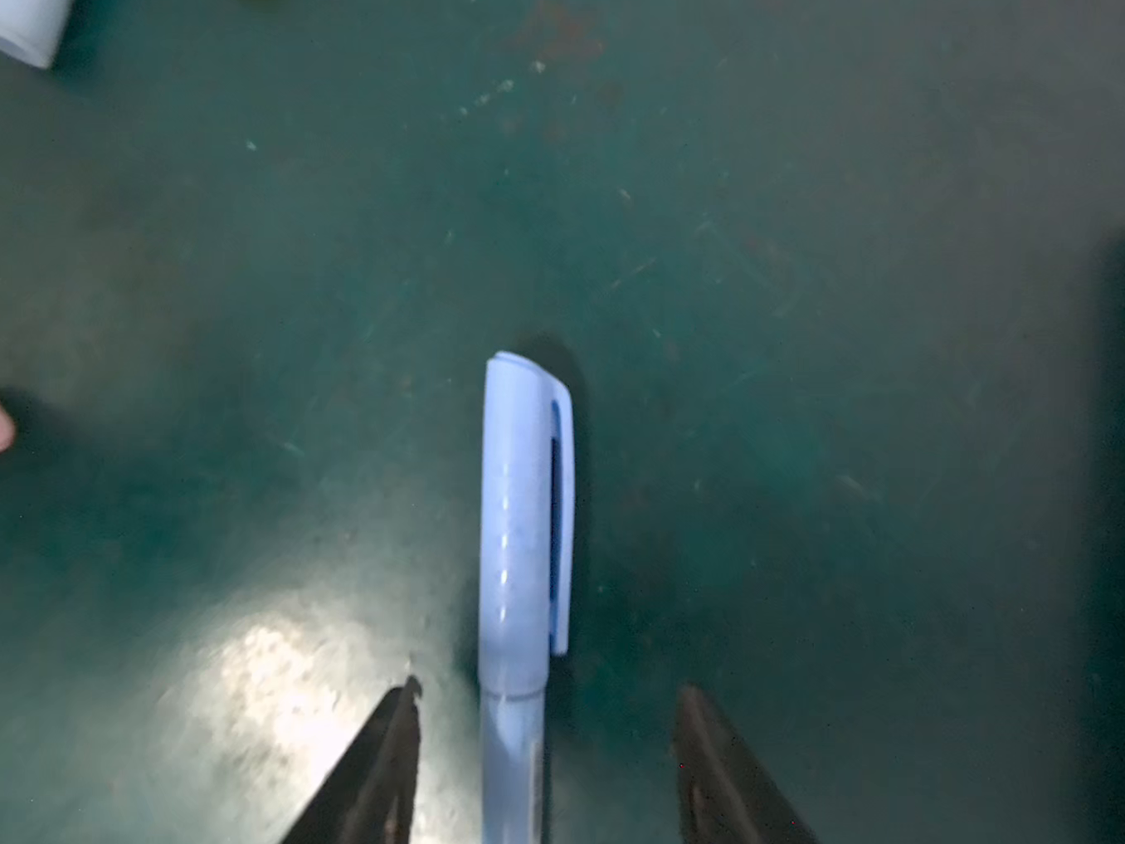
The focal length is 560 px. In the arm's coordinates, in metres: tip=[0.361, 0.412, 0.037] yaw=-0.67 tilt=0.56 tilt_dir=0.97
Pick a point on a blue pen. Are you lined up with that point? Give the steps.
Blue pen: at (511, 780)
Where the gripper would land: (542, 695)
Error right in the picture ≈ -0.005 m
Error up in the picture ≈ -0.014 m
Picture right, in the arm's axes = (cos(yaw), sin(yaw)) = (cos(-0.67), sin(-0.67)) = (0.784, -0.621)
Picture up, in the arm's axes = (-sin(yaw), cos(yaw)) = (0.621, 0.784)
Move = error right × picture right + error up × picture up = -0.005 × (0.784, -0.621) + (-0.014) × (0.621, 0.784) = (-0.013, -0.008) m
Goal = tip + move = (0.361, 0.412) + (-0.013, -0.008) = (0.348, 0.404) m
Length of the move = √((-0.013)² + (-0.008)²) = 0.015 m
Lined up (within 0.02 m)? 0.015 < 0.02, so yes
